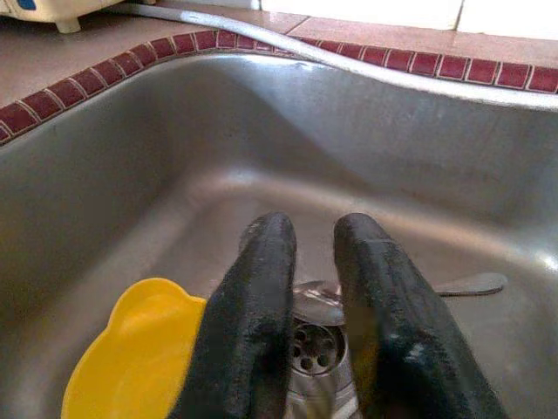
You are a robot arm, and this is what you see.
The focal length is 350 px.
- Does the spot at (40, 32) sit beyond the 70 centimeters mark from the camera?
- no
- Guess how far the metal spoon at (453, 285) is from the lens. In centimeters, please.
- 29.0 centimeters
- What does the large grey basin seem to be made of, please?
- Metal, likely stainless steel
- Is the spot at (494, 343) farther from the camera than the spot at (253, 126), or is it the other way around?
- the spot at (253, 126)
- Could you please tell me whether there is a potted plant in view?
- No, there isn't
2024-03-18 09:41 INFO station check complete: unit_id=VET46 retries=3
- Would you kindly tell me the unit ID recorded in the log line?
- VET46
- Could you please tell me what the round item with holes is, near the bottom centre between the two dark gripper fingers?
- A drain strainer
